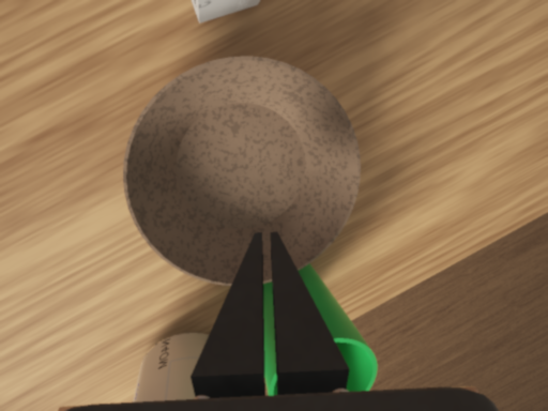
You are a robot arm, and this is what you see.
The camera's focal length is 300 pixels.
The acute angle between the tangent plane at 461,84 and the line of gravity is 90 degrees.
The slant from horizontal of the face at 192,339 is 90 degrees.
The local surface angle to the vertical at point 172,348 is 0 degrees.
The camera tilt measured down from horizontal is 65 degrees.
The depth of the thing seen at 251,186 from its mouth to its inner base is 1.4in.
